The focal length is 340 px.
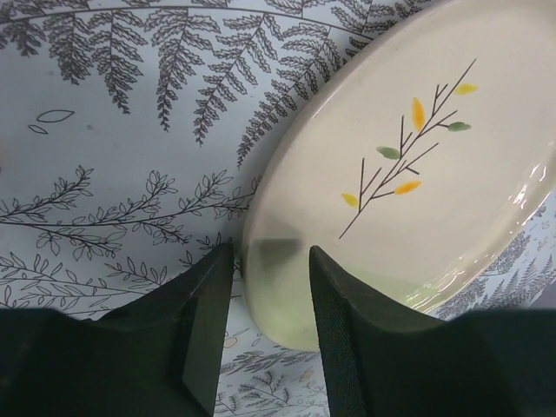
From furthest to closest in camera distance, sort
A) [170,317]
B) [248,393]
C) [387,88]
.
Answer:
[248,393] > [387,88] > [170,317]

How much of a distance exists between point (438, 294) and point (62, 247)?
0.849 ft

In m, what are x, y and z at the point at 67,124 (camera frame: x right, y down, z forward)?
(-0.059, -0.025, 0.097)

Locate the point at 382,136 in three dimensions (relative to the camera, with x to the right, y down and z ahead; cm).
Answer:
(4.7, -3.2, 14.4)

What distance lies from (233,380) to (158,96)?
0.185 m

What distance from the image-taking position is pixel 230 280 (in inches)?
5.53

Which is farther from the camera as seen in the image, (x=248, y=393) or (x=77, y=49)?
(x=248, y=393)

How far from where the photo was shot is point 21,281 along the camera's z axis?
0.391ft

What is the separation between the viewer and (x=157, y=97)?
0.338ft

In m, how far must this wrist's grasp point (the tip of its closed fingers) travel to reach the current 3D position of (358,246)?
0.061

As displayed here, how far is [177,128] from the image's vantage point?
0.364 feet

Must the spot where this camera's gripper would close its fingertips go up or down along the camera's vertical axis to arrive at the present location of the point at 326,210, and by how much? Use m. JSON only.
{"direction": "up", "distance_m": 0.018}

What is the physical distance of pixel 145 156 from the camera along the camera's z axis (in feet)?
0.367

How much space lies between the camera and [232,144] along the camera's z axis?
0.402 ft

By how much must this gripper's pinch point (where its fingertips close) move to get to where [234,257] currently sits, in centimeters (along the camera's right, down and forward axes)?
(-1.6, 0.3, 0.8)

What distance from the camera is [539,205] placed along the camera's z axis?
241 mm

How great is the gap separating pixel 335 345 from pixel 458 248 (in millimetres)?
201

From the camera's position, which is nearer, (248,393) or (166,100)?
(166,100)

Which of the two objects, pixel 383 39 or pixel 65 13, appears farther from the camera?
pixel 383 39

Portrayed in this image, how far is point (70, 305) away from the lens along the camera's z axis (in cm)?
13.4

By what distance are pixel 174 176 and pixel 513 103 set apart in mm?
171

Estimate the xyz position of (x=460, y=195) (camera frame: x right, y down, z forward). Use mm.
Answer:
(112, -10, 200)

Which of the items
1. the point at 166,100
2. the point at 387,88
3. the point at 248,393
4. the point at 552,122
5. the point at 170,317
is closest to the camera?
the point at 170,317

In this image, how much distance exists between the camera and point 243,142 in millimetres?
124

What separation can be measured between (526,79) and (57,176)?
0.679 ft

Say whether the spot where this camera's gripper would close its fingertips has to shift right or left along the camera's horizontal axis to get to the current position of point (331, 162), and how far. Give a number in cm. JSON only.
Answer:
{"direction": "right", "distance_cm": 2.6}

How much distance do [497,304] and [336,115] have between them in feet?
1.122
